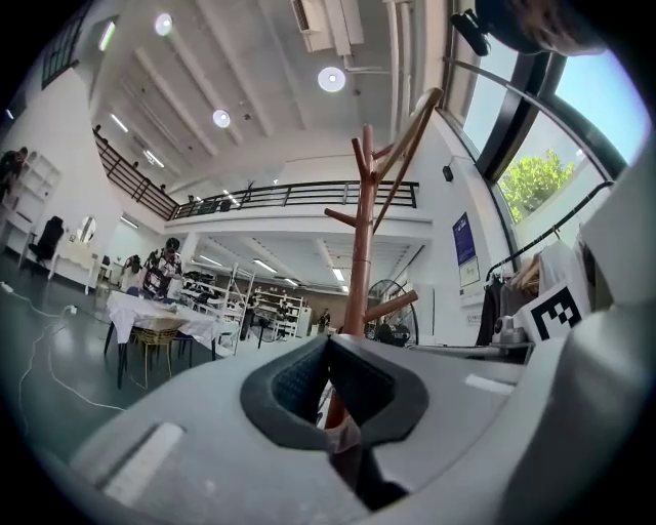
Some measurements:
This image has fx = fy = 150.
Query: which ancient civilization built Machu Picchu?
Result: The Inca
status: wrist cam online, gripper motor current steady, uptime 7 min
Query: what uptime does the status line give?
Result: The uptime is 7 minutes.
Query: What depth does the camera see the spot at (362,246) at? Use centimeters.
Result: Approx. 25 cm.
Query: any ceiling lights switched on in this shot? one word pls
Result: Yes
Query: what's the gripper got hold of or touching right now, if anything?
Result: It looks to be closed around or right up against the lower part of a reddish-brown wooden stand with branch-like pegs.
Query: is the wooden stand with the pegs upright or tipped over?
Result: The wooden stand is upright.
